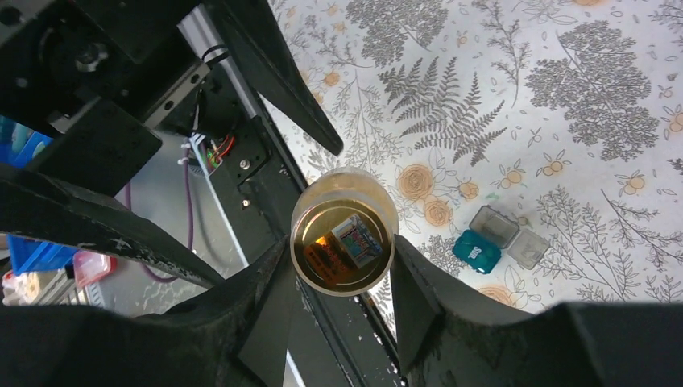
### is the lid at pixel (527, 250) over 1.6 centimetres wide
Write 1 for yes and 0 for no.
1

